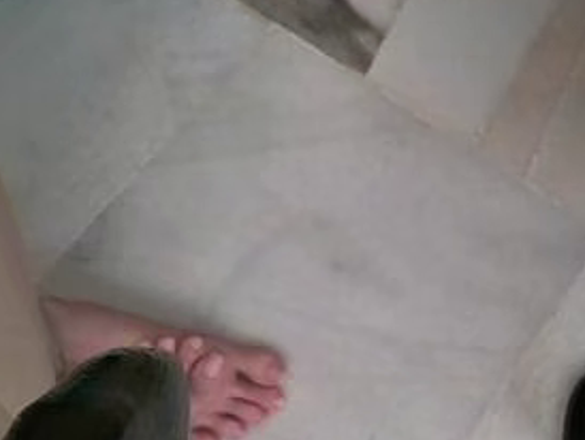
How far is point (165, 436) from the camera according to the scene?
8.9cm

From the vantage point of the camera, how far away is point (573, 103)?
679 millimetres

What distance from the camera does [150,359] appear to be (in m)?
0.09

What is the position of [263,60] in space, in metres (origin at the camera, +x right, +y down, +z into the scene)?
(-0.023, -0.134, 0.757)

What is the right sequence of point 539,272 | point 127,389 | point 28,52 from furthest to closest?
point 28,52, point 539,272, point 127,389

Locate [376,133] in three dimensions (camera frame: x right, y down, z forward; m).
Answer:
(0.069, -0.070, 0.715)

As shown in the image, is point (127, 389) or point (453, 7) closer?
point (127, 389)

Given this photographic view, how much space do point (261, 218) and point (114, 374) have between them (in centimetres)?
64.0

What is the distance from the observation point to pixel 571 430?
2.028ft

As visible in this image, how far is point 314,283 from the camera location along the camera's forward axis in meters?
0.70

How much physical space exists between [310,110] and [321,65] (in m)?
0.04

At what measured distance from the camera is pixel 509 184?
0.68 m

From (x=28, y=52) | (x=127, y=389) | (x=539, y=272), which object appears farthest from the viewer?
(x=28, y=52)

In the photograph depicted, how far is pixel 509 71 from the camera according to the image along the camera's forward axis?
0.70 meters

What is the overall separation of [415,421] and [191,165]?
0.949ft

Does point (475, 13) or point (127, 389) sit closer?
point (127, 389)

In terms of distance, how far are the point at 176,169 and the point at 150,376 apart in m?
0.68

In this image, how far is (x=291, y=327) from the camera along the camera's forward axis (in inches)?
27.40

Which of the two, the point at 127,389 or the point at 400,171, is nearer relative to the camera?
the point at 127,389

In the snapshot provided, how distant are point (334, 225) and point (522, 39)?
21.1cm

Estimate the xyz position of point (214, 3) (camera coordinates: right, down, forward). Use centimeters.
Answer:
(-6.7, -18.8, 78.3)

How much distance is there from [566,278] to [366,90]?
0.22m

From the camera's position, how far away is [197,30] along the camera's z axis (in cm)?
78.3
